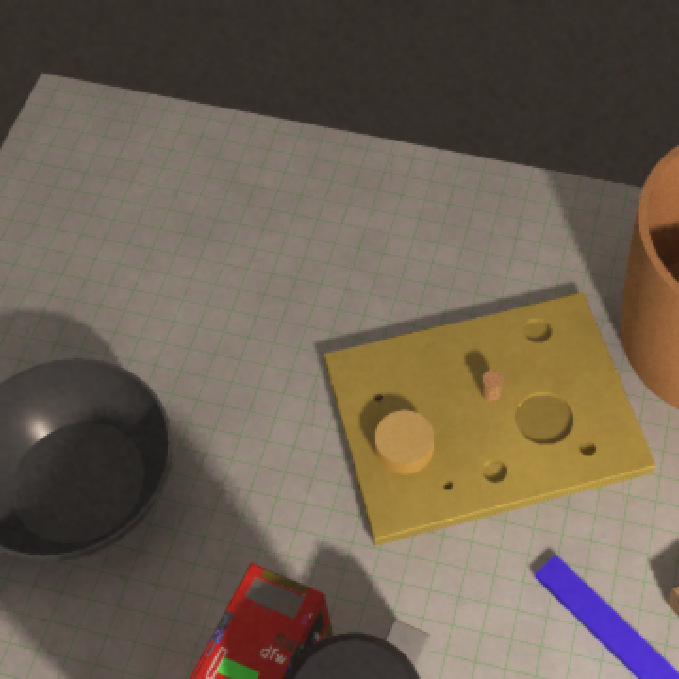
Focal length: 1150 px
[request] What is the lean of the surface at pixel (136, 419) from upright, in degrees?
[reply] About 37 degrees.
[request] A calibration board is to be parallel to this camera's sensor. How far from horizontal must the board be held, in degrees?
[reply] About 31 degrees.
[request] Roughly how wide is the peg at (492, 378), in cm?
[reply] About 1 cm.
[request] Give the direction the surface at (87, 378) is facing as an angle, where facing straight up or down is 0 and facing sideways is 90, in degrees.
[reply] About 67 degrees.
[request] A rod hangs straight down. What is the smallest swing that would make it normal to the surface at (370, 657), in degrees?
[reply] About 0 degrees.
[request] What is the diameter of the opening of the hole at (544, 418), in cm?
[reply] About 3 cm.
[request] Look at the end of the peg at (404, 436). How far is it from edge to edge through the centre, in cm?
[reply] About 3 cm.
